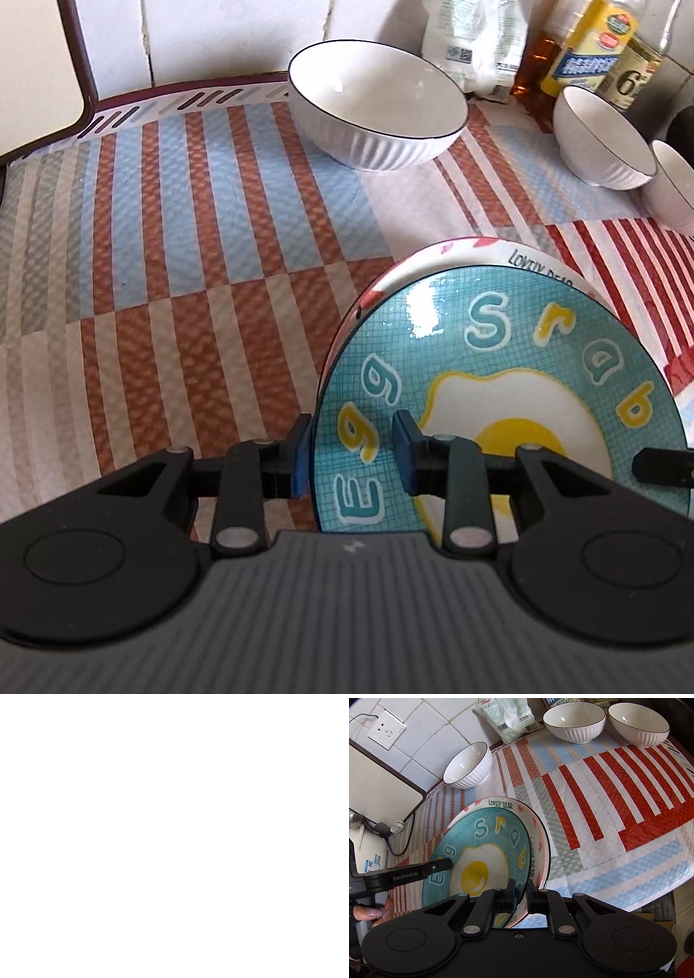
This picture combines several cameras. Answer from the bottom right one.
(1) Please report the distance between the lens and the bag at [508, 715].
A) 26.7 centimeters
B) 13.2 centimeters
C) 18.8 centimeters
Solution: A
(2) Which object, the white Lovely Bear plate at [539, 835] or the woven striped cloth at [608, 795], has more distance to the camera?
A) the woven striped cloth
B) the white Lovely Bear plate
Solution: A
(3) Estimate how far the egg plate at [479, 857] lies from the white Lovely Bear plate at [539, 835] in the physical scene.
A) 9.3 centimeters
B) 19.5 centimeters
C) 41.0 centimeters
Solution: A
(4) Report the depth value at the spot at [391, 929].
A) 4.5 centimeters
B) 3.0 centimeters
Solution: A
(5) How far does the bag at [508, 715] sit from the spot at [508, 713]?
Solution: 0.5 centimeters
